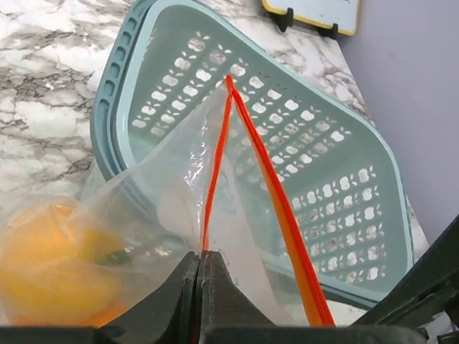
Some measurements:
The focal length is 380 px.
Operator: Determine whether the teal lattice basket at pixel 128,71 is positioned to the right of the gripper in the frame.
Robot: Nope
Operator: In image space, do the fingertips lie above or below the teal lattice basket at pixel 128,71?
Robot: Below
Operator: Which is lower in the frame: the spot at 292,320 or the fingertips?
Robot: The spot at 292,320
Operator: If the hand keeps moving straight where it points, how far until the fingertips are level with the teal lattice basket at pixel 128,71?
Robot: Roughly 0.13m
